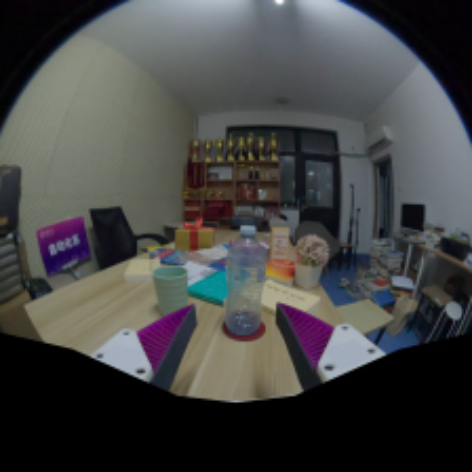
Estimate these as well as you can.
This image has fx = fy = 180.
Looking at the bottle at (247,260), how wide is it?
6.1 cm, roughly.
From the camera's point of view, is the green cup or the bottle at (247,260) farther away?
The green cup, it's more distant.
